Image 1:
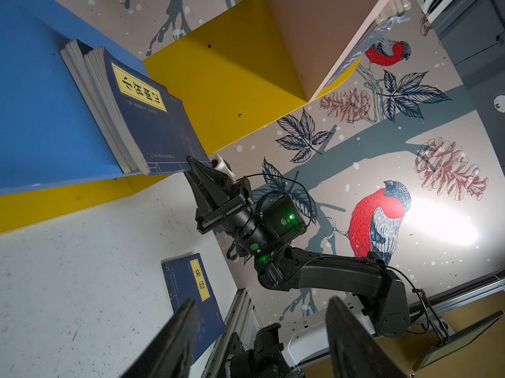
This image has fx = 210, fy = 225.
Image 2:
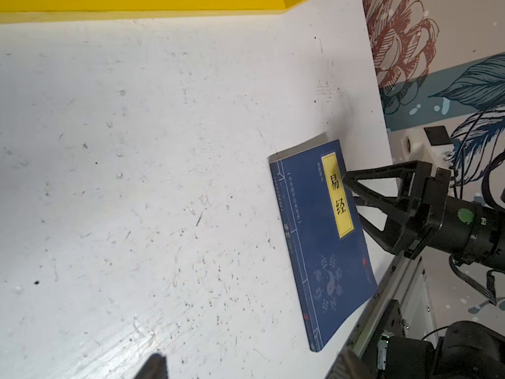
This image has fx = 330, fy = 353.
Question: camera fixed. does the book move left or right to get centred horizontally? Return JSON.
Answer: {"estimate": "left"}

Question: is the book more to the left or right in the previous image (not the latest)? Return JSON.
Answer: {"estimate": "left"}

